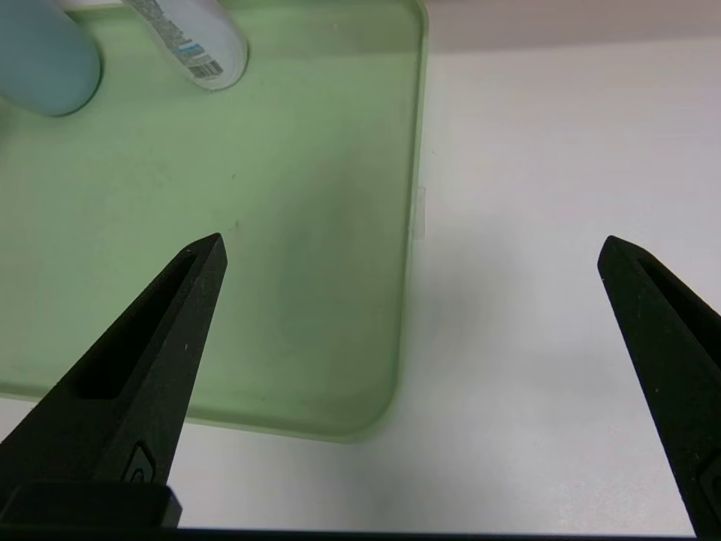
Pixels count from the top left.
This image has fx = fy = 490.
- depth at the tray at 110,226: 0.322 meters
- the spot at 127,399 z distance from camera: 0.078 meters
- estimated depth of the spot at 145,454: 0.082 meters
